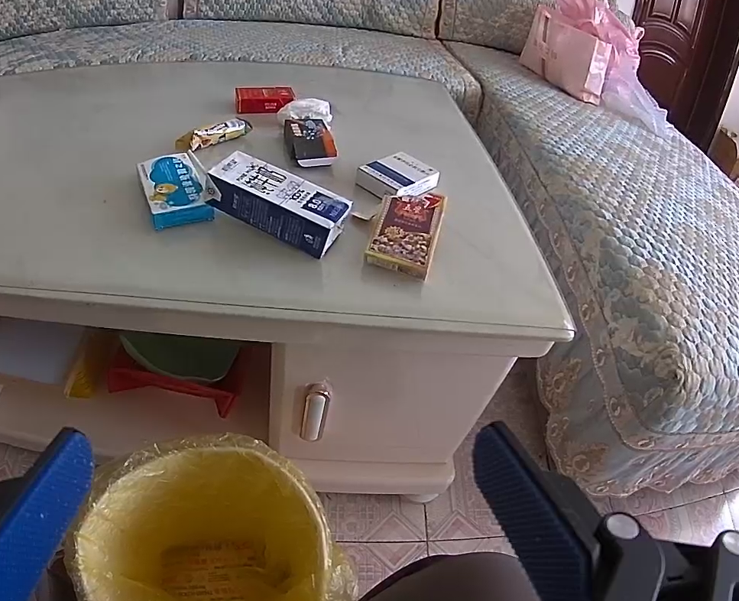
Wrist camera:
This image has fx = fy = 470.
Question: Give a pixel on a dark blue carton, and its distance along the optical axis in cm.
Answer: <280, 203>, 40.0 cm

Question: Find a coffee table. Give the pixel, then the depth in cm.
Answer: <58, 283>, 34.6 cm

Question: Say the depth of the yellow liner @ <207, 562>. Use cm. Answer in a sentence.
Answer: The yellow liner @ <207, 562> lies at roughly 58.0 cm from the camera.

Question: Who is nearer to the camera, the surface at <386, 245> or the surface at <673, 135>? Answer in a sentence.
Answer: The surface at <386, 245> and the surface at <673, 135> differ in depth, and the closer of them is the surface at <386, 245>.

